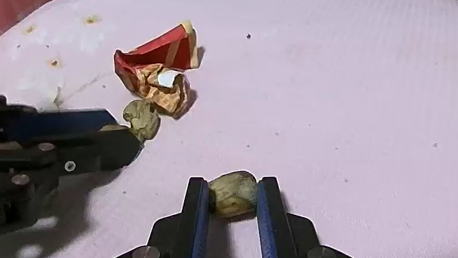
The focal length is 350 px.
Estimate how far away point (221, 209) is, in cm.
12.1
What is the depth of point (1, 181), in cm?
10.5
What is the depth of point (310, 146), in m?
0.140
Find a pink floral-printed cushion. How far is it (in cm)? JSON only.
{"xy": [375, 82], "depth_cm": 15.5}
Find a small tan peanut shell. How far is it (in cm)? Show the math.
Position in the image: (232, 194)
Opposite edges: (231, 172), (237, 218)
Span in the image = √((237 - 231)² + (218 - 172)²) = 46 px
Actual span ≈ 1.7 cm
Distance = focal length · actual span / span in the image = 350 · 1.7 / 46 = 12.9 cm
